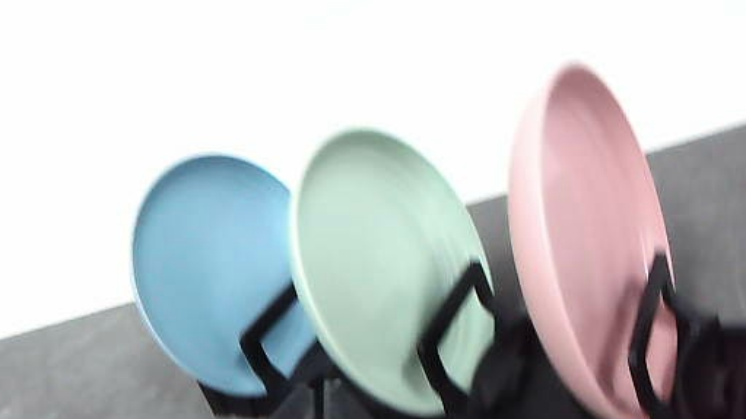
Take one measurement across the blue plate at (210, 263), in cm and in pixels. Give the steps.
Actual size ≈ 19.0 cm
Edge pixels: (211, 156), (211, 386)
Size in pixels = 386 - 156 = 230 px
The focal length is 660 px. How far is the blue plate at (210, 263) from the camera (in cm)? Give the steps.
Depth = focal length × actual size / size in pixels = 660 × 19.0 / 230 = 54.5 cm
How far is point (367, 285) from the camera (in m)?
0.456
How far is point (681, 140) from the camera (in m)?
0.703
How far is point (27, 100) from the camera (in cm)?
79.6
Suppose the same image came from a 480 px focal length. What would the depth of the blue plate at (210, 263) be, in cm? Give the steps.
Depth = focal length × actual size / size in pixels = 480 × 19.0 / 230 = 39.7 cm
